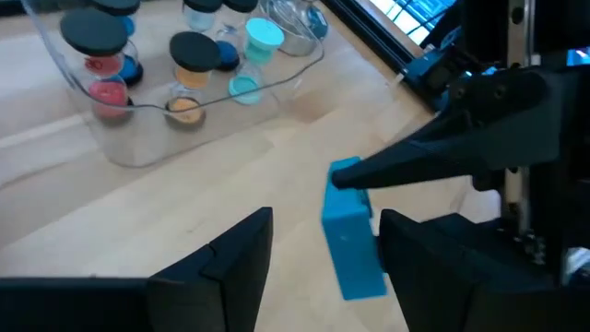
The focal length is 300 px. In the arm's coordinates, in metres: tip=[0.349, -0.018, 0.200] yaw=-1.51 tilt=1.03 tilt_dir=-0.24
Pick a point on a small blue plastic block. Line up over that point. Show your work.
Small blue plastic block: at (347, 212)
Where the gripper would land: (325, 221)
Gap right in the picture ≈ 0.001 m
Gap up in the picture ≈ -0.002 m
Picture right, in the arm's axes = (cos(yaw), sin(yaw)) = (cos(-1.51), sin(-1.51)) = (0.061, -0.998)
Picture up, in the arm's axes = (-sin(yaw), cos(yaw)) = (0.998, 0.061)
Move = gap right · picture right + gap up · picture up = 0.001 · (0.061, -0.998) + (-0.002) · (0.998, 0.061) = (-0.002, -0.001) m
New position = tip + move = (0.349, -0.018) + (-0.002, -0.001) = (0.347, -0.019) m
Length of the move = √((-0.002)² + (-0.001)²) = 0.002 m
Lined up before the move (within 0.02 m)? 0.002 < 0.02, so yes
